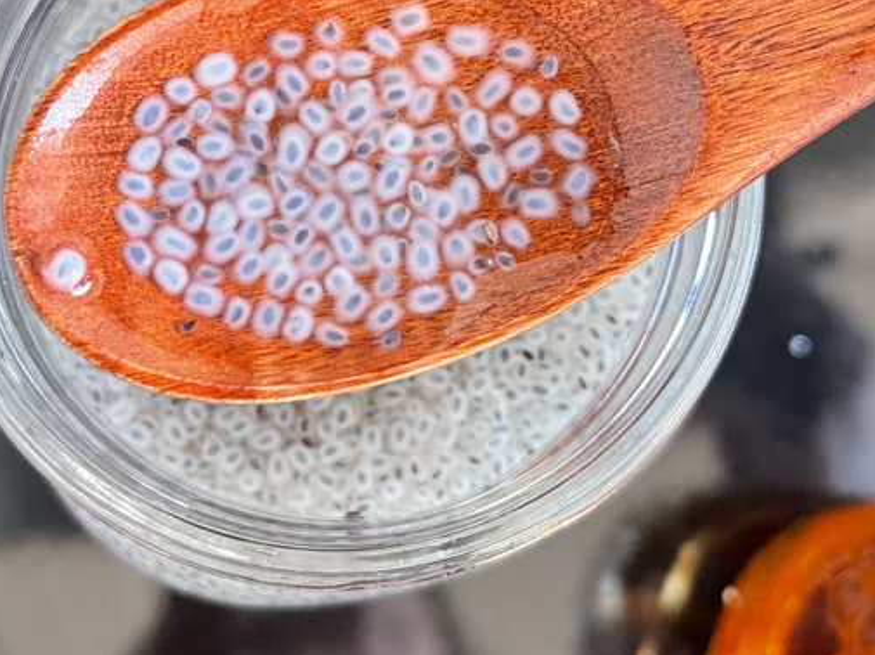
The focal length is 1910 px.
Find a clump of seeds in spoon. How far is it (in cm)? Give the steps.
Position in the image: (345, 175)
Endpoints: (44, 269), (579, 123)
Size in the image = sqrt((579 - 44)^2 + (269 - 123)^2) = 555 px
Actual size: about 5.2 cm
Distance from the camera = focal length * actual size / size in the image = 1910 * 5.2 / 555 = 17.9 cm
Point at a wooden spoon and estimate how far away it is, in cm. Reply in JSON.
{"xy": [435, 139], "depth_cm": 18.1}
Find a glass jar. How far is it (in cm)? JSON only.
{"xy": [347, 446], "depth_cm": 19.0}
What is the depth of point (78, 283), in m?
0.17
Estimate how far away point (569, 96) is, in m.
0.18
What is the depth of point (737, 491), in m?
0.19
